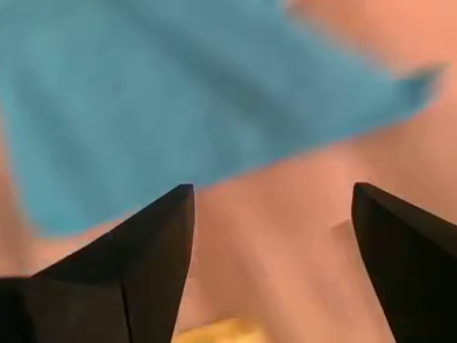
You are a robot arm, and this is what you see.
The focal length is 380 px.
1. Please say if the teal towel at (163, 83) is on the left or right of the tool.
Left
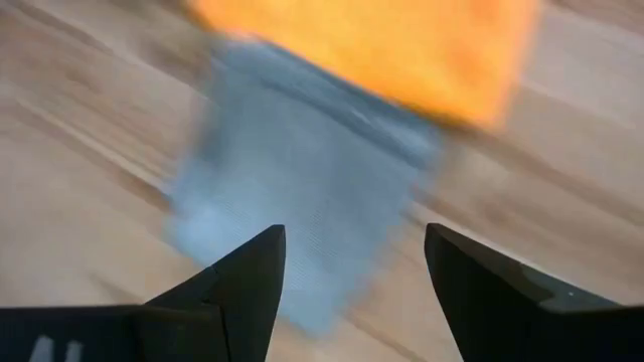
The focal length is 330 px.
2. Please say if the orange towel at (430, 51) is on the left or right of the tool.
Right
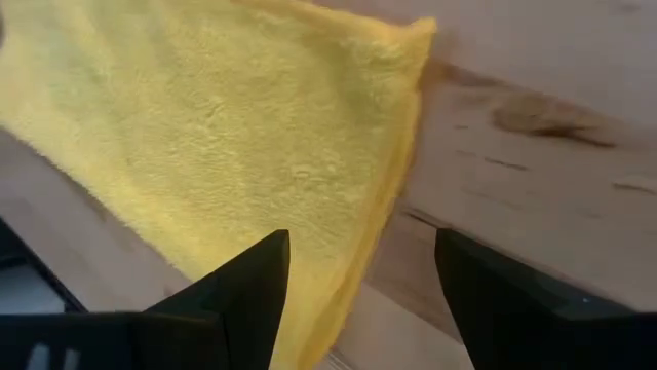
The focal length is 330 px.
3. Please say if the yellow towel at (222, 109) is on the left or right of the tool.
Left
